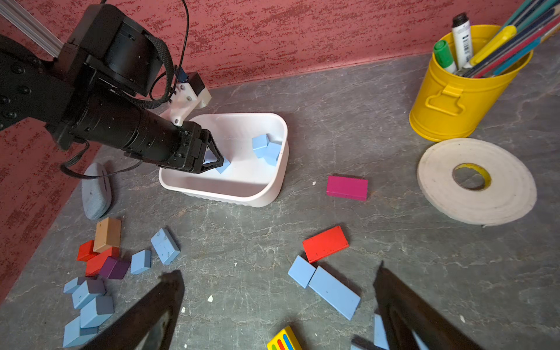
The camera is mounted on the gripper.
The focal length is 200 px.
**Question:** Please say distance from gripper finger tip until the flat brick located at (333, 292). Answer in a sentence.
**Answer:** The gap between the jaw tips and the flat brick located at (333, 292) is about 19.8 cm.

**Question:** Camera view: the tape roll located at (476, 181) left or right of the gripper? Answer in a sentence.
**Answer:** The tape roll located at (476, 181) lies to the gripper's right.

**Question:** How far is the tape roll located at (476, 181) from where the picture was taken? Answer in a sentence.
**Answer:** The camera is separated from the tape roll located at (476, 181) by 27.6 cm.

